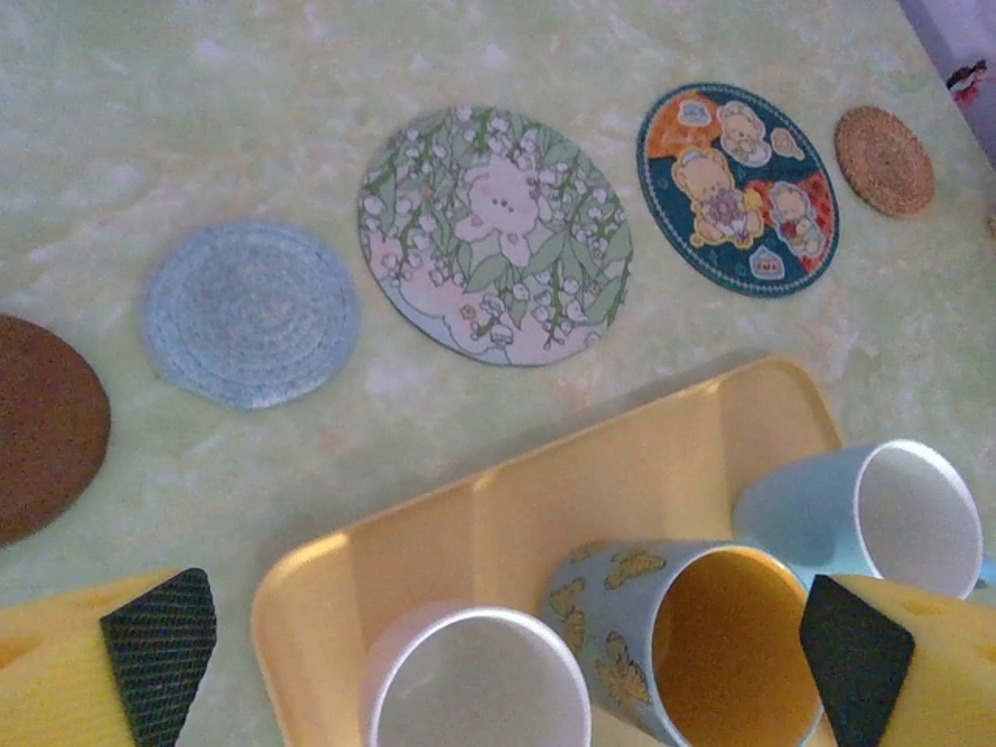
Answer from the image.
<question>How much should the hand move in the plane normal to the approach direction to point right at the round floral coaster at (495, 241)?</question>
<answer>0.9 centimetres left / 4.3 centimetres down</answer>
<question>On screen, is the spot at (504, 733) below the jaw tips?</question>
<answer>yes</answer>
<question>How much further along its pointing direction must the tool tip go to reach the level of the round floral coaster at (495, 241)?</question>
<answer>30.6 centimetres</answer>
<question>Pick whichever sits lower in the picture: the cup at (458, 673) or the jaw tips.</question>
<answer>the cup at (458, 673)</answer>
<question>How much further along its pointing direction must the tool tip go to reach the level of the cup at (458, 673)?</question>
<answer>12.3 centimetres</answer>
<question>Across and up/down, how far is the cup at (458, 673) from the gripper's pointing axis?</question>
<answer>2.3 centimetres left / 20.7 centimetres down</answer>
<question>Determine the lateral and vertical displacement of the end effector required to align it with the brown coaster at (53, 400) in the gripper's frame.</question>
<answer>20.8 centimetres left / 7.4 centimetres down</answer>
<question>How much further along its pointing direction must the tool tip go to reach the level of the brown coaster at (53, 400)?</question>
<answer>16.3 centimetres</answer>
